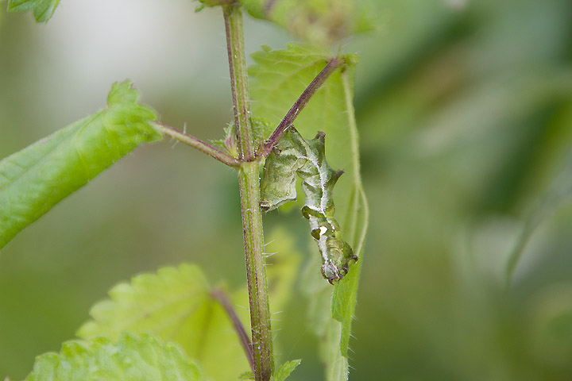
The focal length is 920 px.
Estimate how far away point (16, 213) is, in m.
0.14
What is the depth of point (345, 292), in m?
0.15
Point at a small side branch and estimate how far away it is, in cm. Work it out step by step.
Pixel: (301, 103)
Endpoints: (262, 155), (338, 57)
Size in the image = √((338 − 262)² + (155 − 57)²) = 124 px
True size ≈ 2.1 cm
Distance from the camera = focal length × true size ÷ size in the image = 920 × 2.1 ÷ 124 = 15.6 cm
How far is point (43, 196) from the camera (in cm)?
14.6
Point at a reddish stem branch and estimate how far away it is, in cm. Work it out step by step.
Pixel: (198, 144)
Endpoints: (153, 122), (239, 165)
Size in the image = √((239 − 153)² + (165 − 122)²) = 96 px
True size ≈ 1.6 cm
Distance from the camera = focal length × true size ÷ size in the image = 920 × 1.6 ÷ 96 = 15.3 cm
